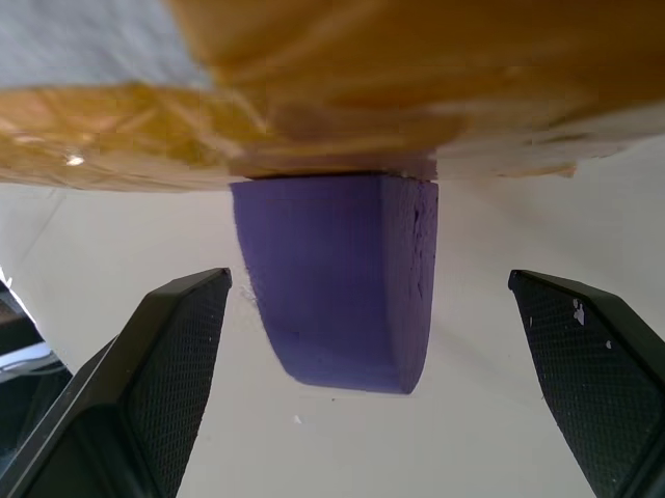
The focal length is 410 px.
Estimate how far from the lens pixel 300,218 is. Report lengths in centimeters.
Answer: 7.0 cm
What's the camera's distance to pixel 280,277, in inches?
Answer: 2.9 in
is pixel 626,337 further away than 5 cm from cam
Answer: yes
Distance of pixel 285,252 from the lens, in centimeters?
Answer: 7.2 cm
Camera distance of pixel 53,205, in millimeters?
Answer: 269 mm
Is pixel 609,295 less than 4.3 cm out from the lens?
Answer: no
